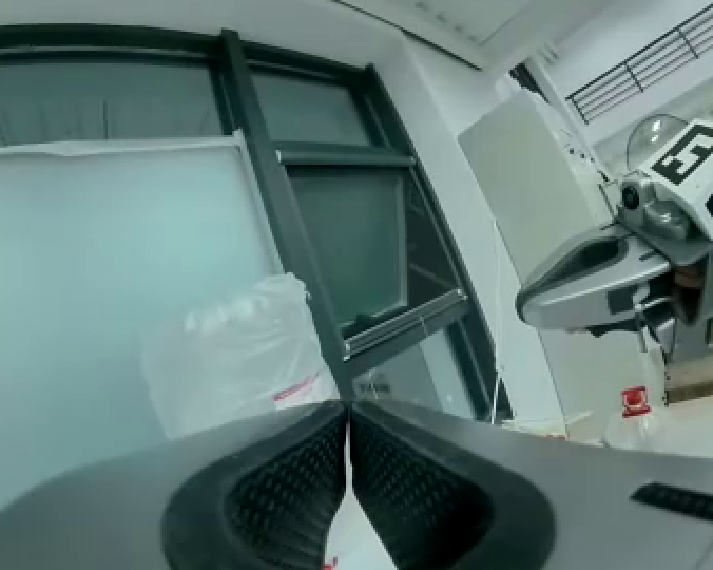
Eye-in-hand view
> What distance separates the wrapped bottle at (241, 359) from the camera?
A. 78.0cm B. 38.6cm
B
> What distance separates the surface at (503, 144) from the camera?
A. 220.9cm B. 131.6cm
B
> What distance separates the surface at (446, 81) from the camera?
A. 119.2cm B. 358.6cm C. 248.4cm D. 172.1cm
D
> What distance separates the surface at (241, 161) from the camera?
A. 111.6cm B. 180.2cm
A
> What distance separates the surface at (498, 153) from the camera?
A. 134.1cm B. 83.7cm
A
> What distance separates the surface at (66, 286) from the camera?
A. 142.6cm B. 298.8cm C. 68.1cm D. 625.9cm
C
